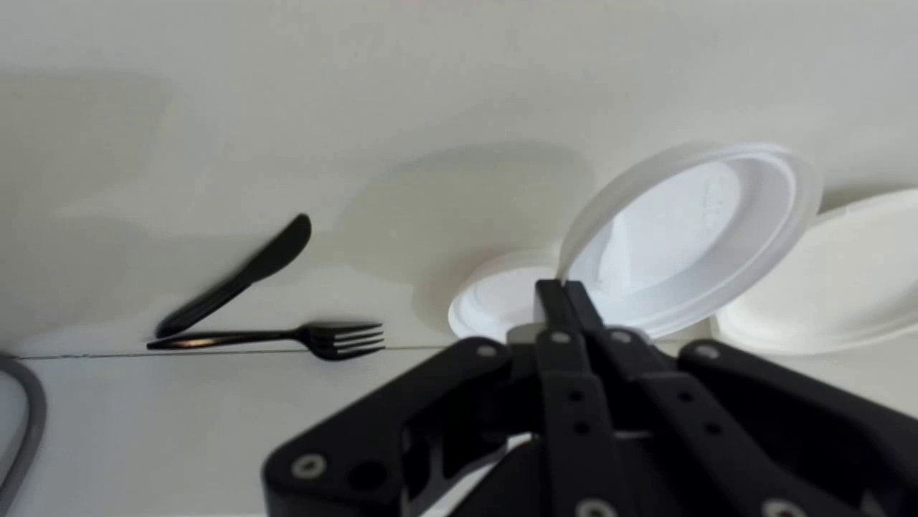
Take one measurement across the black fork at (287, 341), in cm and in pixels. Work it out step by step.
Real span ≈ 14.6 cm
Opposite edges: (154, 341), (382, 341)
Span in the image = 382 − 154 = 228 px
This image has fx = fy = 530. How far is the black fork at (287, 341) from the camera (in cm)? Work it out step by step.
Depth = focal length × real span ÷ span in the image = 530 × 14.6 ÷ 228 = 33.9 cm
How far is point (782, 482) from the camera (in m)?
0.074
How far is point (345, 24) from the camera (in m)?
0.175
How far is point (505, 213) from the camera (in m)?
0.249
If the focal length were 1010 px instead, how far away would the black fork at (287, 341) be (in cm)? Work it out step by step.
Depth = focal length × real span ÷ span in the image = 1010 × 14.6 ÷ 228 = 64.7 cm
